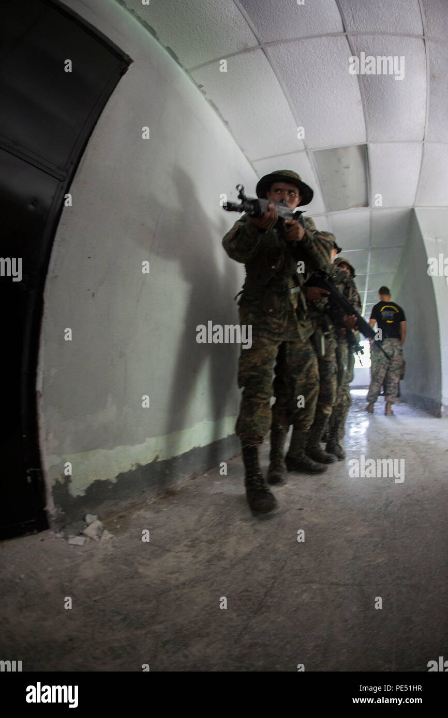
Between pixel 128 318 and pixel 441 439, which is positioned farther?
pixel 441 439

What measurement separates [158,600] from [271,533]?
48cm

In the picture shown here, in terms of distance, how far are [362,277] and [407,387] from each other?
2.33 metres

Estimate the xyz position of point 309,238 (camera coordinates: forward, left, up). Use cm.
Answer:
(175, -45, 63)

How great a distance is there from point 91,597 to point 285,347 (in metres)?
1.38

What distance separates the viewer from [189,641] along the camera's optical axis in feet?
2.54

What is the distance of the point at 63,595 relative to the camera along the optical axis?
93 cm

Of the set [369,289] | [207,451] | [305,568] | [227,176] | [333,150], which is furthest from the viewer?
[369,289]

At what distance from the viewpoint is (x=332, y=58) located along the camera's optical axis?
212cm

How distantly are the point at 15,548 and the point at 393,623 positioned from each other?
3.71ft

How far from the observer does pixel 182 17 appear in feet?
5.68

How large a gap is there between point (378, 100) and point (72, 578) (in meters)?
3.40

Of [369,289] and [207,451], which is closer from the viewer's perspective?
[207,451]

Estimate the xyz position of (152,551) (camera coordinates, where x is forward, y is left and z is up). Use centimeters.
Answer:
(115, 24, -66)

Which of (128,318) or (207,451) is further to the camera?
(207,451)

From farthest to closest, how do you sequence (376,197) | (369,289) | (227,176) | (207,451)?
1. (369,289)
2. (376,197)
3. (227,176)
4. (207,451)

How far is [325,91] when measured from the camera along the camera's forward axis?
237 centimetres

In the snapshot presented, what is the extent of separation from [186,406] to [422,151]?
10.7 ft

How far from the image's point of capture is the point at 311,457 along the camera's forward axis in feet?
7.27

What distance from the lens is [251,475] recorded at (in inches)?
59.1

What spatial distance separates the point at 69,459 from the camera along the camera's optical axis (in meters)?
1.26

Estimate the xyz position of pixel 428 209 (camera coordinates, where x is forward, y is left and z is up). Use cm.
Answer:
(411, -252, 183)

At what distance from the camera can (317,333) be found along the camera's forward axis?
6.65 feet
